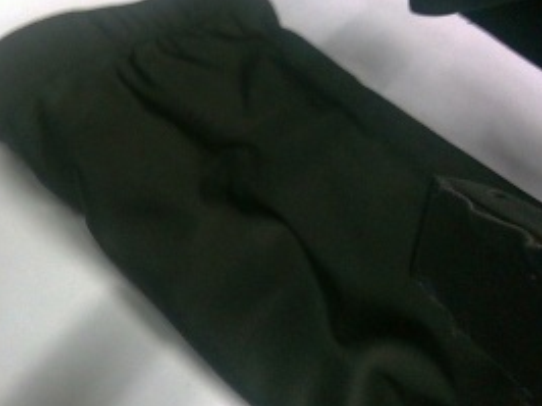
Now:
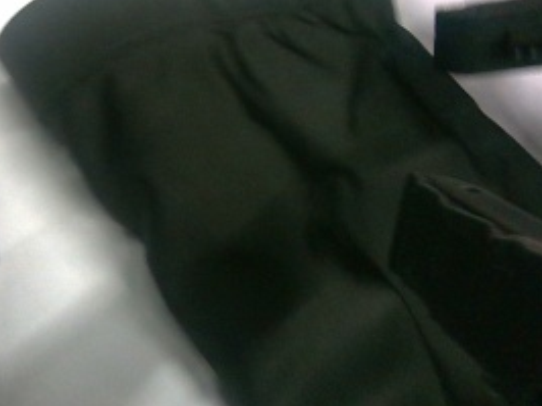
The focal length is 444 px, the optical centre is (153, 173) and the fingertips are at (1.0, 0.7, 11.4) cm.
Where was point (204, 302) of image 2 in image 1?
[138, 253]
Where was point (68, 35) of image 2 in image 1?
[8, 71]
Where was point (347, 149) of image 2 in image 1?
[245, 128]
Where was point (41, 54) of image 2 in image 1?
out of view
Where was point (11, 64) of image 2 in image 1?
out of view
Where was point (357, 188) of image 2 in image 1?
[254, 155]
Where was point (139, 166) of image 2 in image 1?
[73, 157]
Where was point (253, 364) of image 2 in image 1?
[178, 294]
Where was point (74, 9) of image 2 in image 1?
[10, 54]
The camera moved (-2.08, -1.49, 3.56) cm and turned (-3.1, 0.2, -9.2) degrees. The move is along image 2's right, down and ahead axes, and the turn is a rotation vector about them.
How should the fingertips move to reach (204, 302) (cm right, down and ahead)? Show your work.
Match in image 1: (138, 253)
Lens distortion: small
With the camera's turn undone = (138, 253) rotated by (3.1, -0.2, 9.2) degrees = (126, 225)
Shift in x = 126 - 204 = -78 px
Pixels from centre = 126 - 153 = -27 px
Depth = (focal length * move right - pixels from centre * move ahead) / shift = (444 * (-2.08) - (-27) * 3.56) / (-78) = (-923.52 - (-96.12)) / (-78) = -827.4 / (-78) = 10.6 cm
Right of the camera = (x - centre x) * depth / focal length = (204 - 153) * 10.6 / 444 = 1.2 cm
Down from the camera = (y - centre y) * depth / focal length = (302 - 173) * 10.6 / 444 = 3.1 cm
From the fingertips = (right, down, depth) - fingertips = (1.2, 3.1, 10.6) - (1.0, 0.7, 11.4) = (0.2, 2.4, -0.8) cm
Would closing now pinch that exact spot? no
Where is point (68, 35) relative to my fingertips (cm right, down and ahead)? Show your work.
Match in image 1: (8, 71)
Lens distortion: small
With the camera's turn undone = (8, 71) rotated by (3.1, -0.2, 9.2) degrees = (24, 23)
Shift in x = 24 - 68 = -44 px
Pixels from centre = 24 - 153 = -129 px
Depth = (focal length * move right - pixels from centre * move ahead) / shift = (444 * (-2.08) - (-129) * 3.56) / (-44) = (-923.52 - (-459.24)) / (-44) = -464.28 / (-44) = 10.6 cm
Right of the camera = (x - centre x) * depth / focal length = (68 - 153) * 10.6 / 444 = -2.0 cm
Down from the camera = (y - centre y) * depth / focal length = (35 - 173) * 10.6 / 444 = -3.3 cm
From the fingertips = (right, down, depth) - fingertips = (-2.0, -3.3, 10.6) - (1.0, 0.7, 11.4) = (-3.0, -4.0, -0.8) cm
Would closing now pinch that exact spot? no
